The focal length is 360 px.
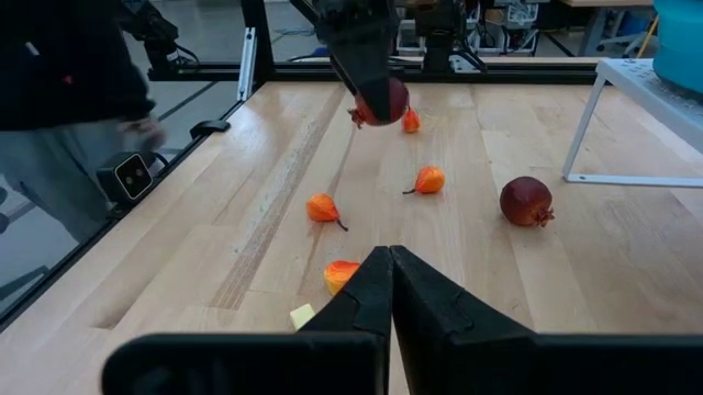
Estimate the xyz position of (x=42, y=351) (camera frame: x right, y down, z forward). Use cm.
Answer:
(-24.1, 11.9, 27.3)

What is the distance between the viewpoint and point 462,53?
2.310 feet

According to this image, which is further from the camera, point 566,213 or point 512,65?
point 512,65

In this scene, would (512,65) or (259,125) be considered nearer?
(259,125)

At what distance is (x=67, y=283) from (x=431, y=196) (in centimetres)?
37.3

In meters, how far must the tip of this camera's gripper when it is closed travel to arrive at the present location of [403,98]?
0.223

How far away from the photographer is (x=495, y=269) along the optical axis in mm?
319

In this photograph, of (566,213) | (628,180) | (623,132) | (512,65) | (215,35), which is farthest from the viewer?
(215,35)

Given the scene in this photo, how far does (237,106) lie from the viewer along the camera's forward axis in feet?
2.150

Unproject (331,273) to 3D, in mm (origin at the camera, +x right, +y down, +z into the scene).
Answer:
(-18, 62, 292)

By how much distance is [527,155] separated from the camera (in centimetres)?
47.3

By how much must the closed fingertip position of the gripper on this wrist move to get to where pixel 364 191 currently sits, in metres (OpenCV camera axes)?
(0.002, -0.027, 0.315)

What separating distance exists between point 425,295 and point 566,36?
420.7 cm

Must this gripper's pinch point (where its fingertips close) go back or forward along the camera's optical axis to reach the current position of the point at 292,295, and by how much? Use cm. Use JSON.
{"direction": "forward", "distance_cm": 19.7}

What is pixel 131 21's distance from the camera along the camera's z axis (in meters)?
0.719

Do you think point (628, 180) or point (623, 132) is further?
point (623, 132)

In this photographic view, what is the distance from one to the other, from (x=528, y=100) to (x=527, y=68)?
0.130 metres

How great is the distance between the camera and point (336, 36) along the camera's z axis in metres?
0.262

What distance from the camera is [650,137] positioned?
0.494m

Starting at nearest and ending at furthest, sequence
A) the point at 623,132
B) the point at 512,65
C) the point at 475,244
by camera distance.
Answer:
1. the point at 475,244
2. the point at 623,132
3. the point at 512,65

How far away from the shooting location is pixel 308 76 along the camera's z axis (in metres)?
0.747

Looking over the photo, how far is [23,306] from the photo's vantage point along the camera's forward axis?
12.12 inches

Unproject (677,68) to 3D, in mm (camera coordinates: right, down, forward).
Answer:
(231, -93, 252)

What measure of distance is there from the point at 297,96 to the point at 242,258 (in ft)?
1.414

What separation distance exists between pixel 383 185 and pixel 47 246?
1845mm

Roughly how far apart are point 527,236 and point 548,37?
12.631 feet

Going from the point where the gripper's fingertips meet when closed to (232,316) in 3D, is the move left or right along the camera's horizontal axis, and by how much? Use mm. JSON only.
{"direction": "left", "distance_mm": 110}
